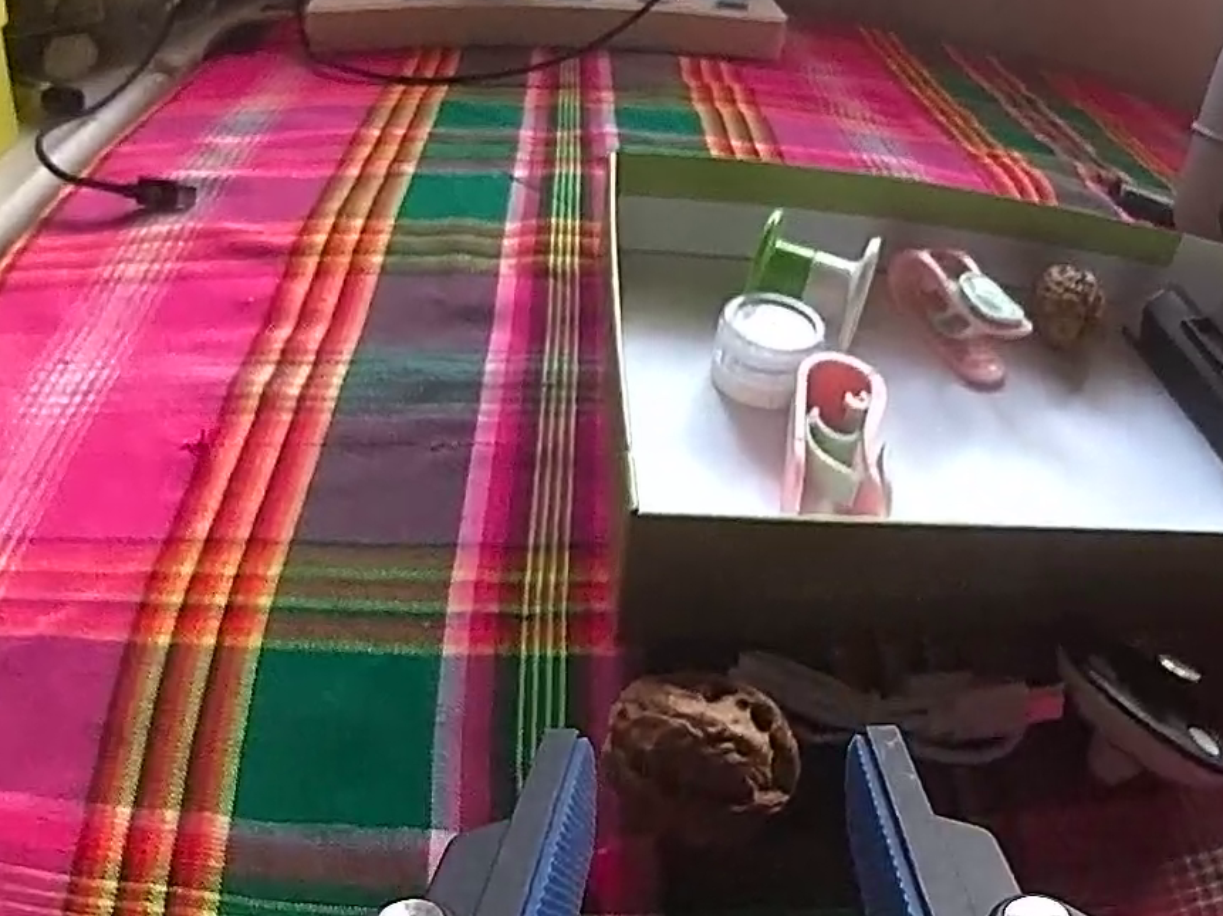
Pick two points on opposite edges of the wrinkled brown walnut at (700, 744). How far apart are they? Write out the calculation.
True size ~ 2.7 cm
Opposite edges: (700, 676), (700, 847)
Size in the image = 847 - 676 = 171 px
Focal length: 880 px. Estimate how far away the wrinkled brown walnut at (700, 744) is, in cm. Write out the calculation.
Depth = focal length * true size / size in the image = 880 * 2.7 / 171 = 13.9 cm
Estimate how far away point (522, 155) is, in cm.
30.2
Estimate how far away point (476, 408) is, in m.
0.21
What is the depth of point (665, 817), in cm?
13.0
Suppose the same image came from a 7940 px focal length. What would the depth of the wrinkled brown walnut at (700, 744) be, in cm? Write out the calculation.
Depth = focal length * true size / size in the image = 7940 * 2.7 / 171 = 125.4 cm
